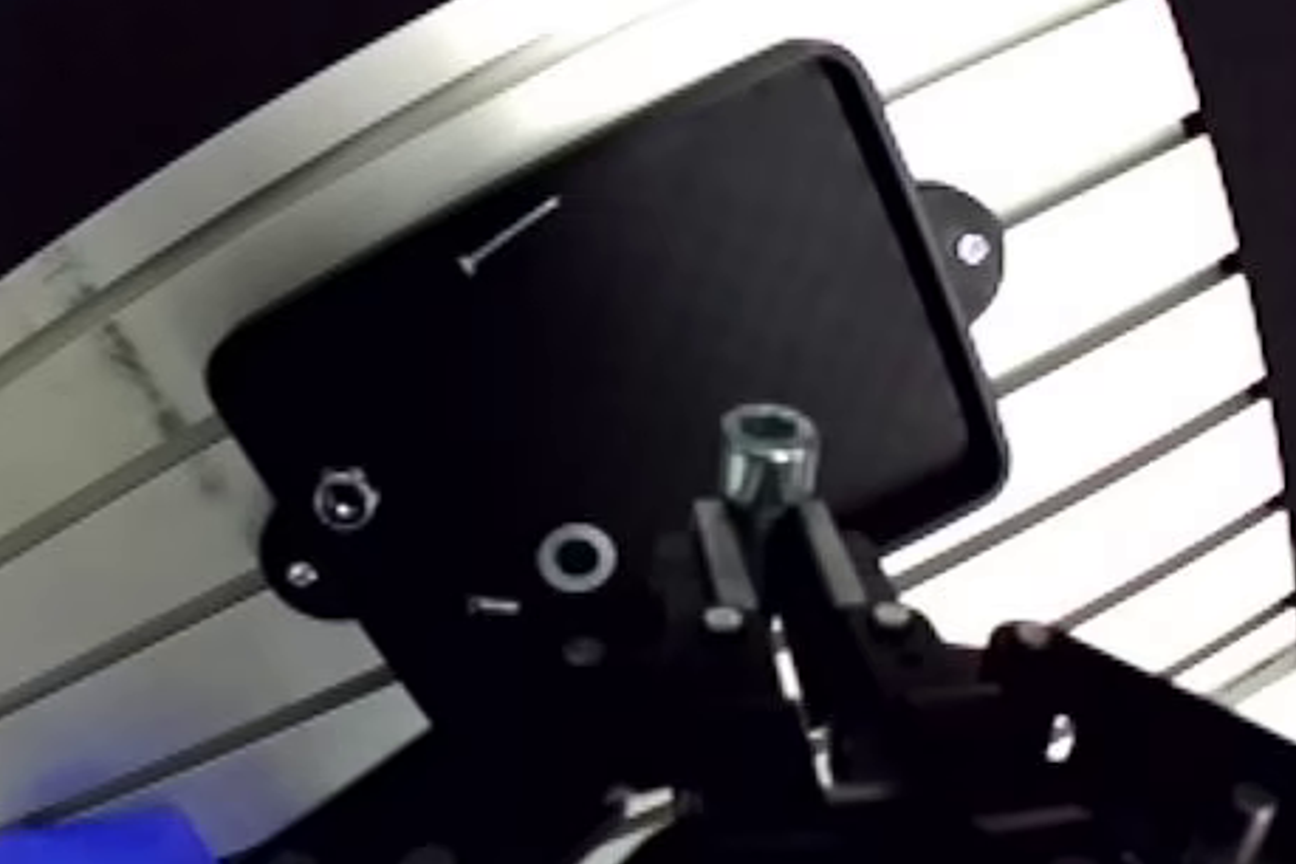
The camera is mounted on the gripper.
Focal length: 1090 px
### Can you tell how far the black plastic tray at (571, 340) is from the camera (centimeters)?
30.2

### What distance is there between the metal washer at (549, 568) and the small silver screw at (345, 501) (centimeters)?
6.5

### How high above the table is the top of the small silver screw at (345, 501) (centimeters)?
1.5

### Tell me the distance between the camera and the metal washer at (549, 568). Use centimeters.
32.9

